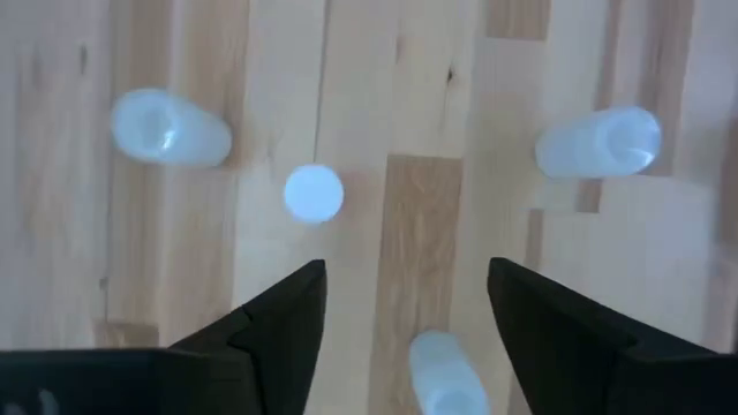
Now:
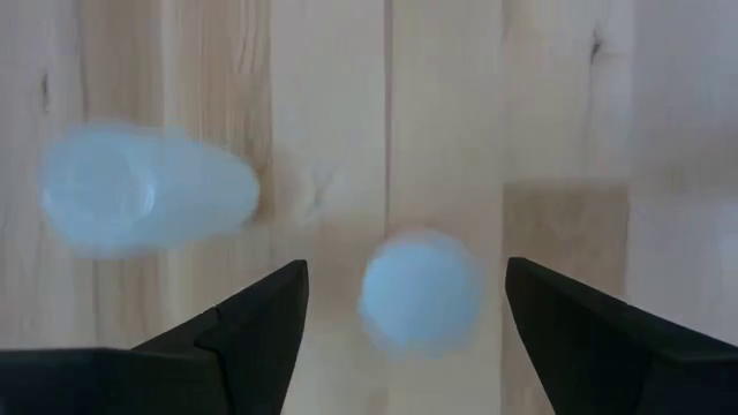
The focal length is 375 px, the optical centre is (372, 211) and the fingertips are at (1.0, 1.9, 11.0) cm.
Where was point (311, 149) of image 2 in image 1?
[269, 117]
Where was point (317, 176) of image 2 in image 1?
[271, 135]
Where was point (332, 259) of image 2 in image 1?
[276, 193]
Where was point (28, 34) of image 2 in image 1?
[74, 18]
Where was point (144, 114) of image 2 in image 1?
[155, 80]
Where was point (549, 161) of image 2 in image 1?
[417, 143]
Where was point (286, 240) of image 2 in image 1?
[247, 179]
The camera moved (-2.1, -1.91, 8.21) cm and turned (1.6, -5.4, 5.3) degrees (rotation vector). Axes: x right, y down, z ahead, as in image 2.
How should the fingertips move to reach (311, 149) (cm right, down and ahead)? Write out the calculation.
In image 1: (269, 117)
Lens distortion: small, but the parallax is too slight for a reliable depth
Depth ≈ 14.2 cm
Right of the camera = (x - centre x) * depth / focal length = (311 - 372) * 14.2 / 375 = -2.3 cm
Down from the camera = (y - centre y) * depth / focal length = (149 - 211) * 14.2 / 375 = -2.3 cm
Offset = (right, down, depth) - fingertips = (-2.3, -2.3, 14.2) - (1.0, 1.9, 11.0) = (-3.3, -4.2, 3.2) cm
Between the fingers? no
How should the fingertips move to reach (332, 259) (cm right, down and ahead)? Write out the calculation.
In image 1: (276, 193)
Lens distortion: small
With the camera's turn undone = (276, 193) rotated by (-1.6, 5.4, -5.3) degrees = (312, 211)
Disparity in y = 211 - 259 = -48 px
Pixels from centre = 211 - 211 = 0 px
Depth = (focal length * move down - pixels from centre * move ahead) / disparity = (375 * (-1.91) - 0 * 8.21) / (-48) = (-716.25 - 0) / (-48) = -716.25 / (-48) = 14.9 cm
Right of the camera = (x - centre x) * depth / focal length = (332 - 372) * 14.9 / 375 = -1.6 cm
Down from the camera = (y - centre y) * depth / focal length = (259 - 211) * 14.9 / 375 = 1.9 cm
Offset = (right, down, depth) - fingertips = (-1.6, 1.9, 14.9) - (1.0, 1.9, 11.0) = (-2.6, 0.0, 3.9) cm
Between the fingers? no
